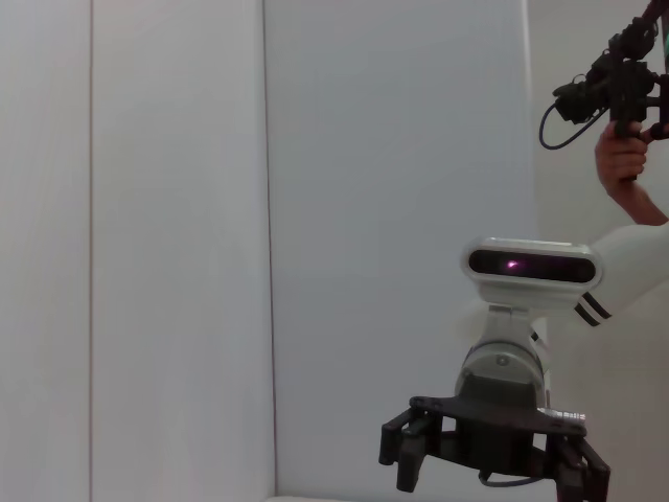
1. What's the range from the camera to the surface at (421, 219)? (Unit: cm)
approx. 89 cm
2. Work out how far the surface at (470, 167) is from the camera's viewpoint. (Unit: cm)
approx. 88 cm
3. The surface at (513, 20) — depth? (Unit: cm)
approx. 89 cm
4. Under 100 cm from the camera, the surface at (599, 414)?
no
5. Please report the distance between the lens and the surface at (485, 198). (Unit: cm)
approx. 86 cm
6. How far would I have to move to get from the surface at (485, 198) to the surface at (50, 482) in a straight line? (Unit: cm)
approx. 61 cm
